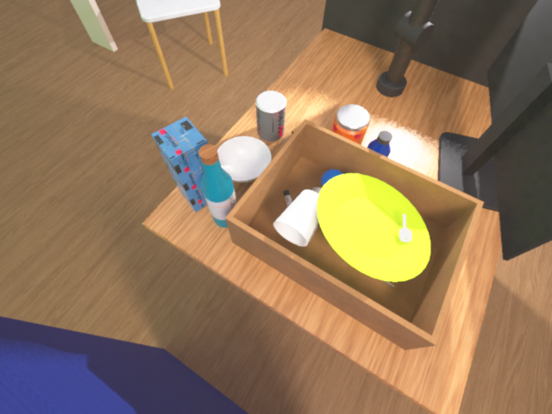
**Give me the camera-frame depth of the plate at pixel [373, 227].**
575 mm

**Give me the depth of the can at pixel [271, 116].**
709 mm

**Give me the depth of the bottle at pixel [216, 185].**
533 mm

